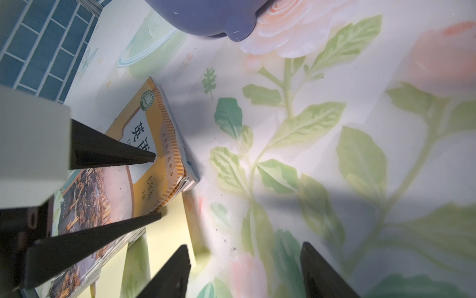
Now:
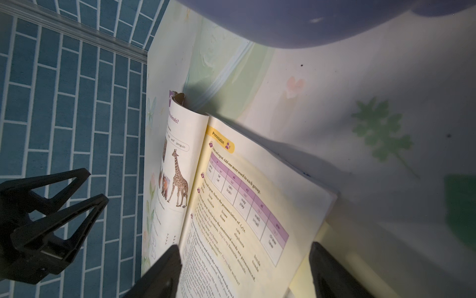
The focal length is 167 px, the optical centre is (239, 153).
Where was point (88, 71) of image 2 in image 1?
out of view
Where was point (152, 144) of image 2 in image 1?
[79, 89]
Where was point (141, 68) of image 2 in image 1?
[91, 19]
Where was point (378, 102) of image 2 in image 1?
[212, 69]
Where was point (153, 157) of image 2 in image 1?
[76, 101]
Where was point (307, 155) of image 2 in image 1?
[183, 92]
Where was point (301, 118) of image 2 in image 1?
[186, 74]
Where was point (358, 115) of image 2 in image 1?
[205, 74]
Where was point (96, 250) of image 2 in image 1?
out of view
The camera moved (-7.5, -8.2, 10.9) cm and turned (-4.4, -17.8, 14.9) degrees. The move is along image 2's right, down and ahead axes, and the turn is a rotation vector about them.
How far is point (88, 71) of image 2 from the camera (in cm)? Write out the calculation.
Match in image 1: out of view, so can't triangulate
Depth ~ 50.4 cm
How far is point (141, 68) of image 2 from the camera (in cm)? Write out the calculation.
Match in image 1: (91, 19)
Lens distortion: small, but non-square pixels can throw off triangulation
Depth ~ 60.1 cm
